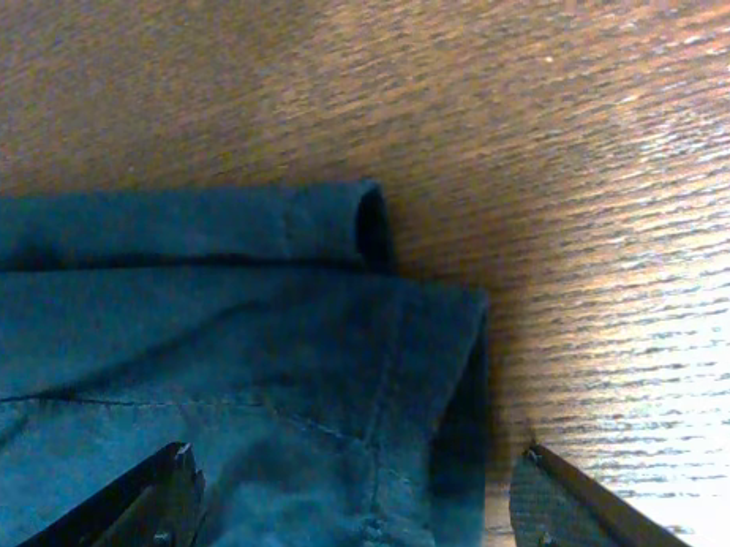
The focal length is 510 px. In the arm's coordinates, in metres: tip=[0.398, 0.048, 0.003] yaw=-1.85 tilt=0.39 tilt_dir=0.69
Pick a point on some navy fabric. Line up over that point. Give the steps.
Navy fabric: at (94, 326)
Going straight down, the gripper lands at: (366, 449)
Error right in the image ≈ -0.066 m
Error up in the image ≈ 0.020 m
Image right, in the arm's axes = (cos(yaw), sin(yaw)) = (cos(-1.85), sin(-1.85)) = (-0.276, -0.961)
Image up, in the arm's axes = (-sin(yaw), cos(yaw)) = (0.961, -0.276)
Move = error right · image right + error up · image up = -0.066 · (-0.276, -0.961) + 0.020 · (0.961, -0.276) = (0.037, 0.058) m
Target = tip + move = (0.398, 0.048) + (0.037, 0.058) = (0.435, 0.106) m
Distance to move = √(0.037² + 0.058²) = 0.069 m
Already lined up (within 0.02 m)? 0.069 ≥ 0.02, so no
